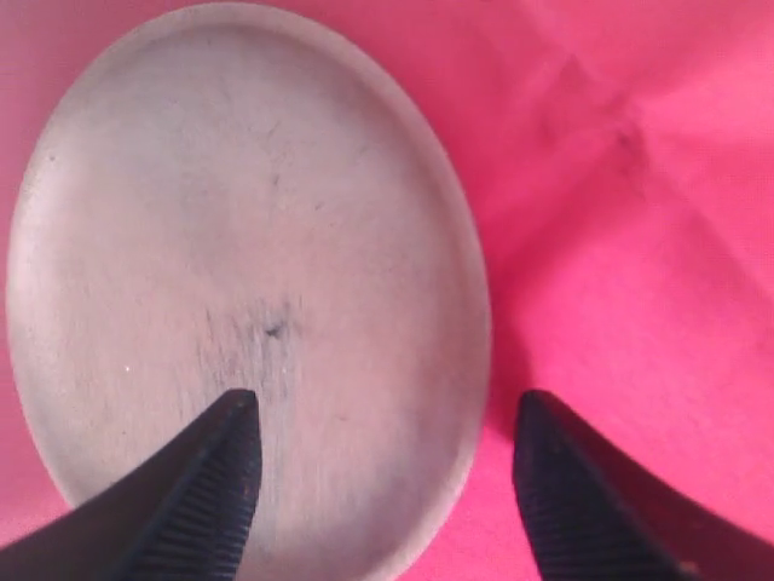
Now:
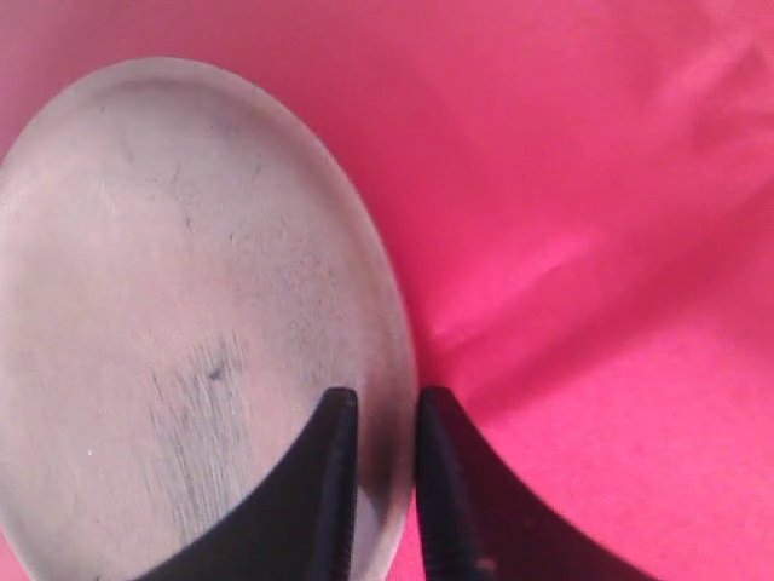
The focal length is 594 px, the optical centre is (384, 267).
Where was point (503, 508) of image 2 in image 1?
on the gripper
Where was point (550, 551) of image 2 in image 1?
on the gripper
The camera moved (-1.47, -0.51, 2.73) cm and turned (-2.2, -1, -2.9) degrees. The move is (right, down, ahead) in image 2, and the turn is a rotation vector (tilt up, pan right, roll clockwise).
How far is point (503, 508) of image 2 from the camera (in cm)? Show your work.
Match in image 1: it moves with the camera, so can't triangulate
Depth by eye ~ 7.6 cm
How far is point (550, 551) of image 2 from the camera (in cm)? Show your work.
Match in image 1: it moves with the camera, so can't triangulate
Depth by eye ~ 6.6 cm
